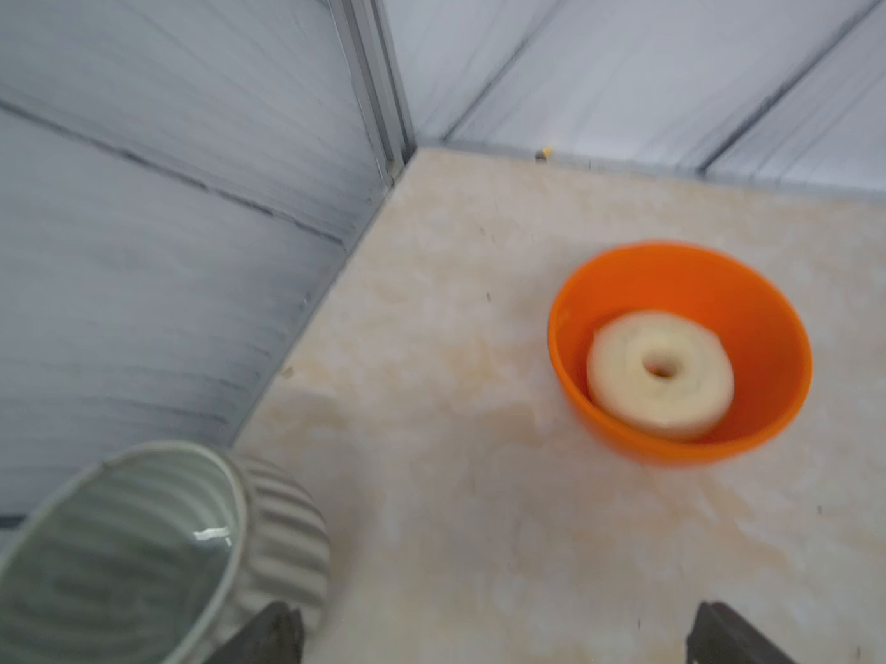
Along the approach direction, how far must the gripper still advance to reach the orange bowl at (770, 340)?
The orange bowl at (770, 340): 11.8 cm.
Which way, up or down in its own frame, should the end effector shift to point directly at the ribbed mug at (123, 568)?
Shift down.
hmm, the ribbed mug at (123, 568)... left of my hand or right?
That's left.
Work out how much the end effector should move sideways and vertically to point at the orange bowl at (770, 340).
Move 13.1 cm right and 1.3 cm up.
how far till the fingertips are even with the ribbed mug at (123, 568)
About 5.7 cm, forward only.
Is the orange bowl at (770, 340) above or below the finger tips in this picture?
In the picture, the orange bowl at (770, 340) is above the finger tips.
